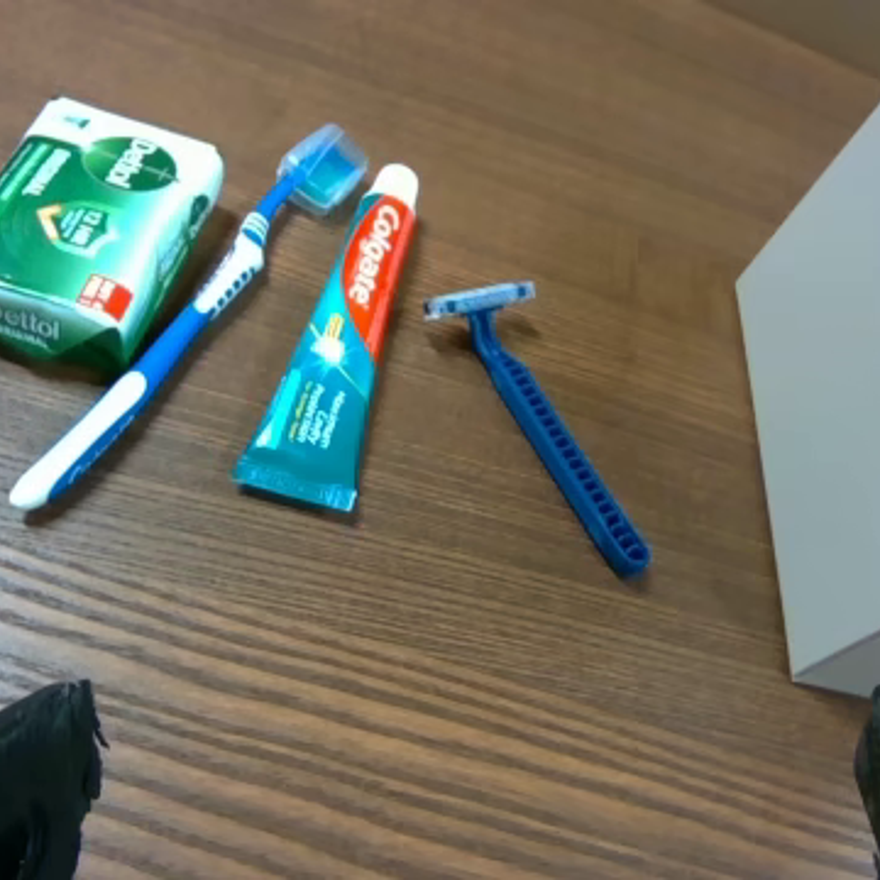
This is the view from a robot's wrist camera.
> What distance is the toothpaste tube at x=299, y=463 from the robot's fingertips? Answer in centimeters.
14.4 cm.
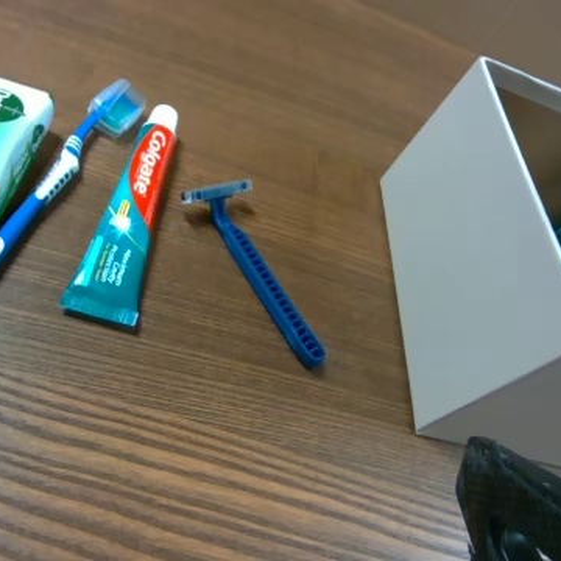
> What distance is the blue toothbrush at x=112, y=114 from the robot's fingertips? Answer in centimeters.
24.5 cm.
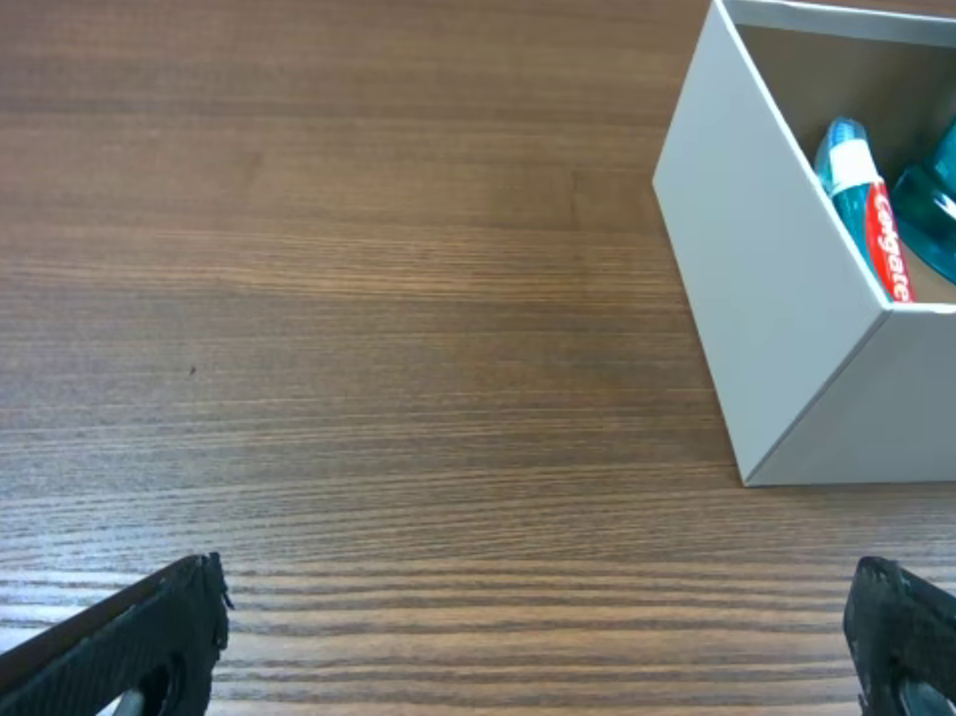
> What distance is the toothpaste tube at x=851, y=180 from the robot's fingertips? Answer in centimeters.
25.1 cm.
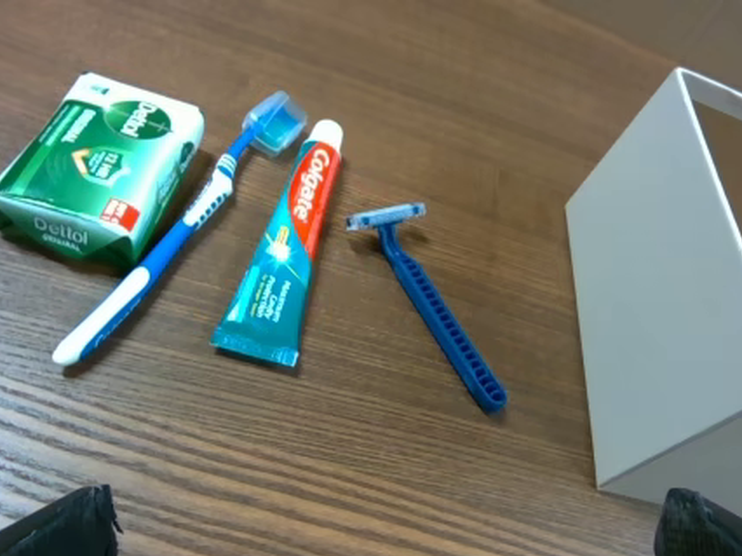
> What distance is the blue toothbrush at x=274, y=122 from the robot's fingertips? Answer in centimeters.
25.2 cm.
